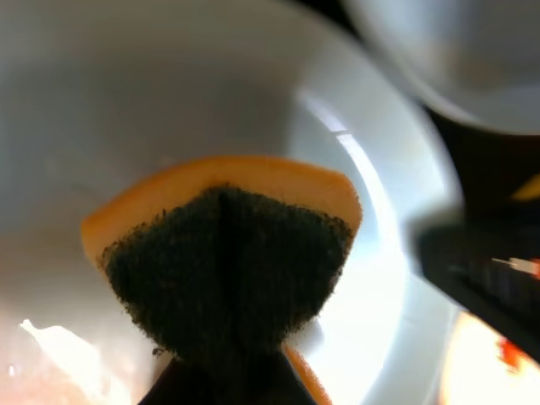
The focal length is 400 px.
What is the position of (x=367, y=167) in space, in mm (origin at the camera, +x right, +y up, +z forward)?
(29, 11, 121)

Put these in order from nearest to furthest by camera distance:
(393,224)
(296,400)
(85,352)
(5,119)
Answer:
1. (296,400)
2. (5,119)
3. (85,352)
4. (393,224)

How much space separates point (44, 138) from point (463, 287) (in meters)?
0.116

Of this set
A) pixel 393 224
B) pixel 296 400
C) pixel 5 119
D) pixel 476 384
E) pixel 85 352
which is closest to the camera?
pixel 296 400

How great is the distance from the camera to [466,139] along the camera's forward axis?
0.456ft

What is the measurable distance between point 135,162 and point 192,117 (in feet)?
0.062

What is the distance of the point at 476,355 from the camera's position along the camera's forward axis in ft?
0.531

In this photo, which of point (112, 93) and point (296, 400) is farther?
point (112, 93)

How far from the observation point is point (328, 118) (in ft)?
0.370

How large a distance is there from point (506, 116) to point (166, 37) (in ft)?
0.364

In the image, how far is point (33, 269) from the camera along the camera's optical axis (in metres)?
0.095

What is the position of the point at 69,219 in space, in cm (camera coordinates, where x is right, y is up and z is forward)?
(-5.1, -0.4, 9.6)

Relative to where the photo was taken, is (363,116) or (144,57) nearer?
(144,57)

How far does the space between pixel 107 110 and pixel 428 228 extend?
98mm

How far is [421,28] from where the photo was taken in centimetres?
11.4

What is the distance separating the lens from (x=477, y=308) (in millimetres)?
111

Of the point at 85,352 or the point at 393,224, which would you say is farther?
the point at 393,224

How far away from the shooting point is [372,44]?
0.111 meters

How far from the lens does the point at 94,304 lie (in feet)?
0.337

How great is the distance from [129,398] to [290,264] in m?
0.075

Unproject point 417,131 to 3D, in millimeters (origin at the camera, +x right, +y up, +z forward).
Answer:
(41, 20, 115)

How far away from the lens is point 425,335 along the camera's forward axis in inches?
5.44
